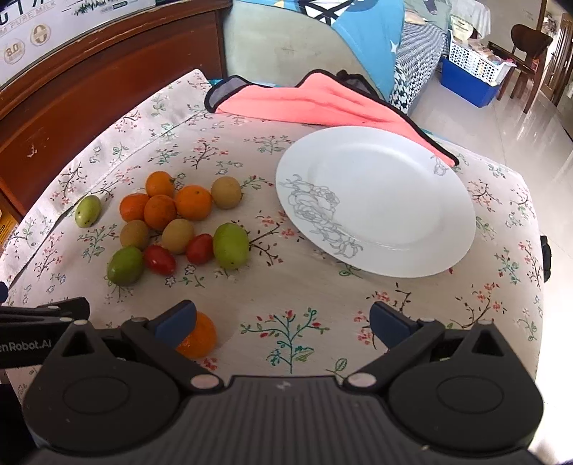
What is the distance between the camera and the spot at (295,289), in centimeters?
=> It's 19.3 centimeters away.
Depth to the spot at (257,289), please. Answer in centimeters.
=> Roughly 19.4 centimeters from the viewpoint.
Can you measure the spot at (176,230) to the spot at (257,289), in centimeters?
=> roughly 7.9 centimeters
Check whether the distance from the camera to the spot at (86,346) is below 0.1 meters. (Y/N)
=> Y
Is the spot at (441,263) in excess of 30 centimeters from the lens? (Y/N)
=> N
